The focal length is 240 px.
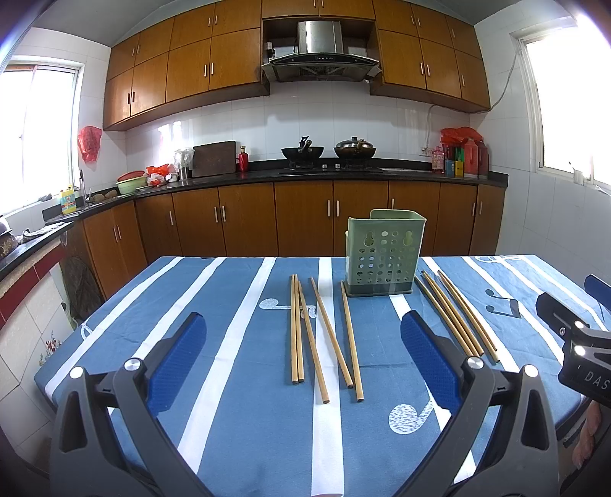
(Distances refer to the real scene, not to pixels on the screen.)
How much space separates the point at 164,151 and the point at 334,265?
223.6cm

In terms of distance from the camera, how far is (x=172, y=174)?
186.7 centimetres

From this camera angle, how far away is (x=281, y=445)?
166mm

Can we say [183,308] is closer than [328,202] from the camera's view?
Yes

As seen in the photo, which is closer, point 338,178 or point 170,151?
point 338,178

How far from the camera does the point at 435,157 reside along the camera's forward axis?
5.962 ft

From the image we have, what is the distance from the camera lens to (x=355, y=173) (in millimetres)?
1447

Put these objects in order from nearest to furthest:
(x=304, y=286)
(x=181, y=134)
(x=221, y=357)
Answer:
(x=221, y=357) → (x=304, y=286) → (x=181, y=134)

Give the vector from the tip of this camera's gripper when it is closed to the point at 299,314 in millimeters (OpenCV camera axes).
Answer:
(-8, 68, 232)

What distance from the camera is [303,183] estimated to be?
1472 mm

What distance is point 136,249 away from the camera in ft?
5.040

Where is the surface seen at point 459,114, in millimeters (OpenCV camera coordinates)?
(1584, -1386, 1714)

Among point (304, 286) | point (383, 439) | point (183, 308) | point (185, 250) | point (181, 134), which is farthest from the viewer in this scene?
point (181, 134)

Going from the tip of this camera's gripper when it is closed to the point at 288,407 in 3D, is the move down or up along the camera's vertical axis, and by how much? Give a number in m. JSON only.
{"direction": "down", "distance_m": 0.134}

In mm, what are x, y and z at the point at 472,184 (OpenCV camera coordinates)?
(1302, -507, 1437)

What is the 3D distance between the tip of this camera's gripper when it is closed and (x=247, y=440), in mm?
166

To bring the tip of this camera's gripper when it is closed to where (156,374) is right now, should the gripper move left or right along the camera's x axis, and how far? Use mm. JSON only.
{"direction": "left", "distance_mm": 52}

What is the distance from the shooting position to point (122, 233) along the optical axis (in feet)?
4.430

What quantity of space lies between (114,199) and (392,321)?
2.017m

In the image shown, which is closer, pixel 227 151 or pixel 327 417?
pixel 327 417

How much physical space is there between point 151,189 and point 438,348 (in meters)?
2.094

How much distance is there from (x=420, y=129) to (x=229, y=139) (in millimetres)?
1775

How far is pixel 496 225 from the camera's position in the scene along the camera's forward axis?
154.7 centimetres

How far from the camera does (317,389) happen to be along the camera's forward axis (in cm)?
23.4

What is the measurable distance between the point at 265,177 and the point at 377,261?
1.238 meters

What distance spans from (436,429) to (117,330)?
1.604 ft

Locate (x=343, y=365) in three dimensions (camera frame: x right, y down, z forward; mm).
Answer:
(47, 141, 260)
